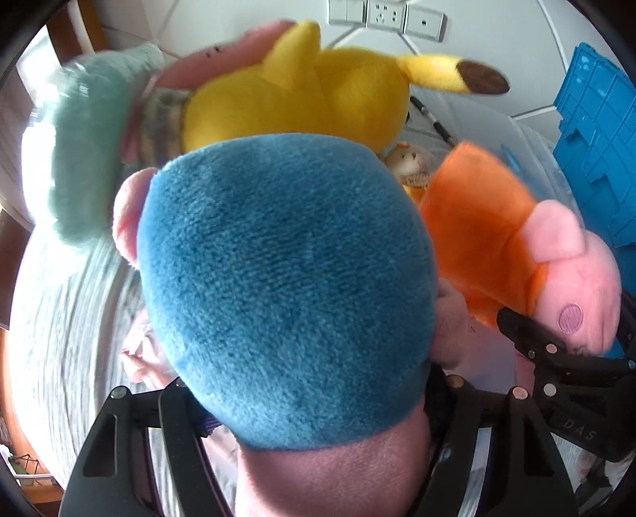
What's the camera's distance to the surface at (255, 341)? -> The distance from the camera to the surface at (255, 341) is 0.053 meters.
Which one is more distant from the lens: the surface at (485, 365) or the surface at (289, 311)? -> In terms of distance to the camera, between the surface at (485, 365) and the surface at (289, 311) the larger belongs to the surface at (485, 365).
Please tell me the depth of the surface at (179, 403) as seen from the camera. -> The range from the camera to the surface at (179, 403) is 0.062 meters.
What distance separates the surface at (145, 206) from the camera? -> The surface at (145, 206) has a depth from the camera of 0.060 meters.
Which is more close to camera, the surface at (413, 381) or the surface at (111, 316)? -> The nearer to the camera, of the surface at (413, 381) and the surface at (111, 316), is the surface at (413, 381).
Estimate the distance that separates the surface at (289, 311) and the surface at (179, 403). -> From the surface at (289, 311) to the surface at (179, 403) it is 0.054 meters.
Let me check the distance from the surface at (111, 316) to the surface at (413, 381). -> From the surface at (111, 316) to the surface at (413, 381) it is 0.290 meters.
